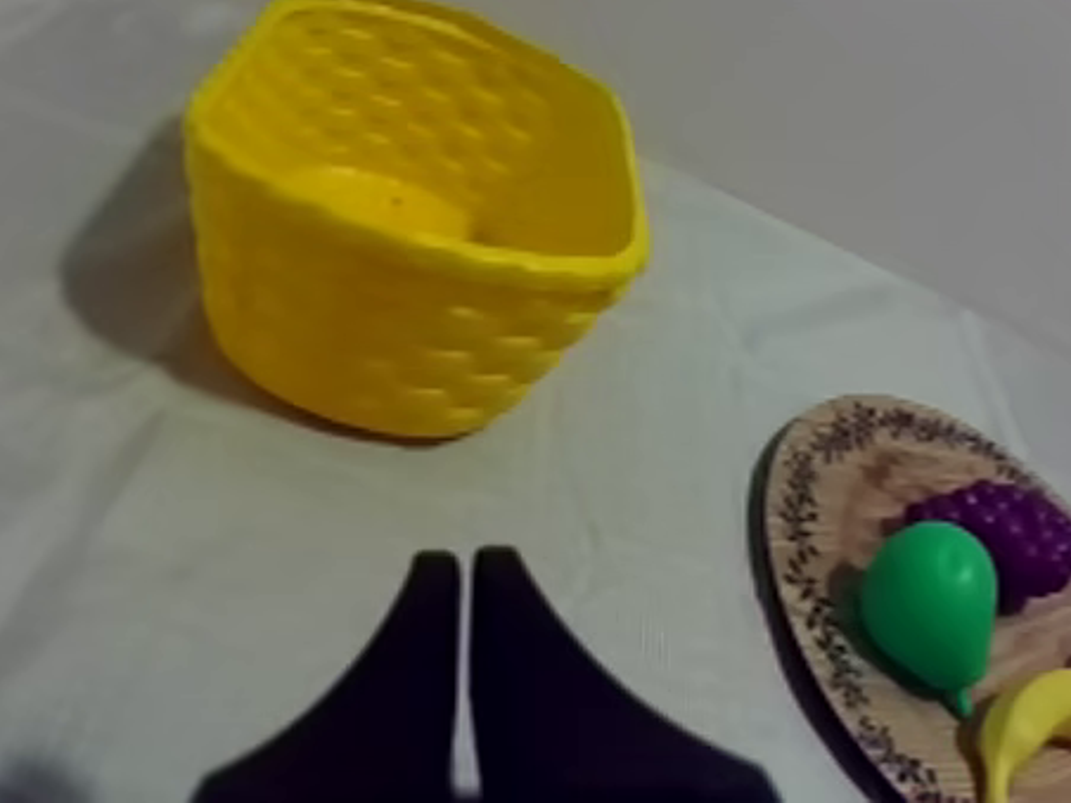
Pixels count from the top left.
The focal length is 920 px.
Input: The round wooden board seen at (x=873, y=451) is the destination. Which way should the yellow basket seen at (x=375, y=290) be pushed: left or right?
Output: right
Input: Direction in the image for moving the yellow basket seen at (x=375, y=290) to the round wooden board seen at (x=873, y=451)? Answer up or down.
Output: down
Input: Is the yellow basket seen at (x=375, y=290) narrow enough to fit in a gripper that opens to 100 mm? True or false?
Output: false
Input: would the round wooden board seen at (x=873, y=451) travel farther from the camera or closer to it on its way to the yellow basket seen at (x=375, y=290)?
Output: closer
